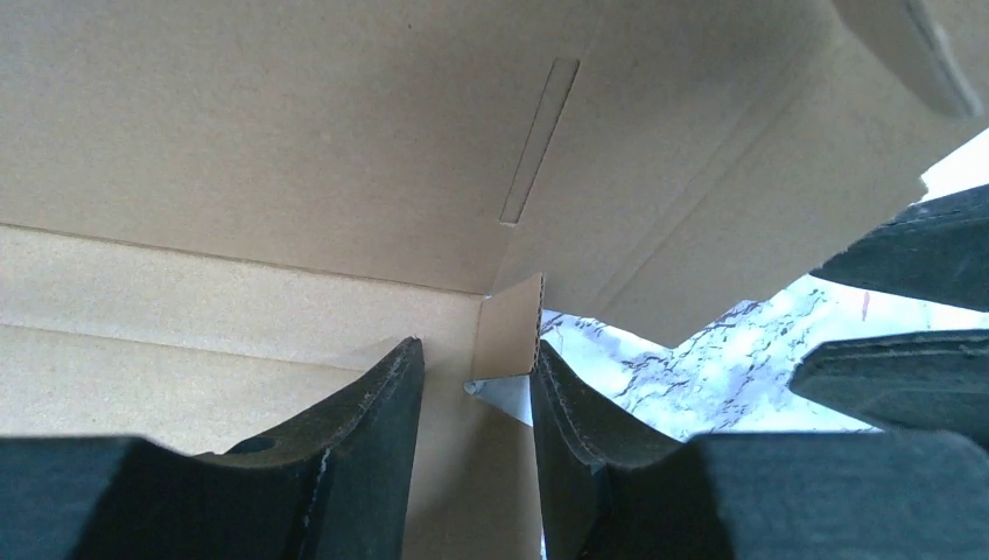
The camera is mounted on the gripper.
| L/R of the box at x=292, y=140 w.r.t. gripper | Left |
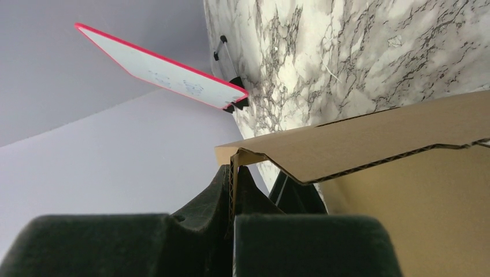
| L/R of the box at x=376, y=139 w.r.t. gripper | Right |
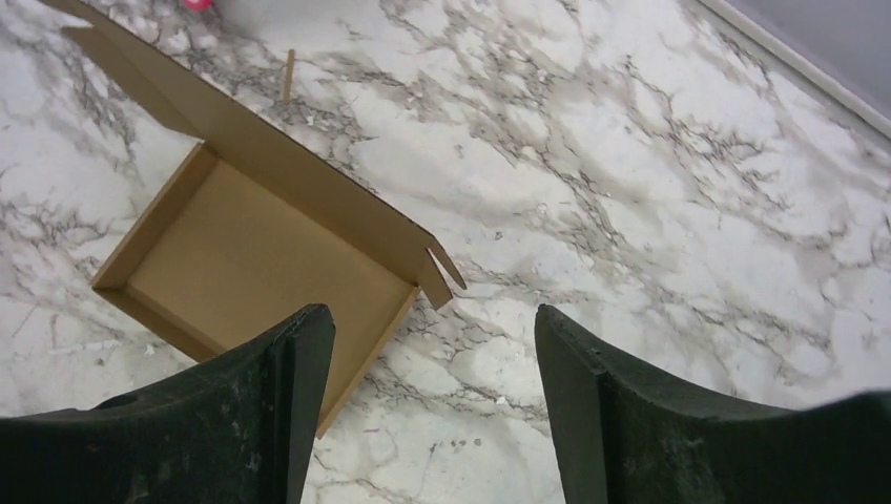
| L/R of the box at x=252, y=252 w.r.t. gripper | Left |
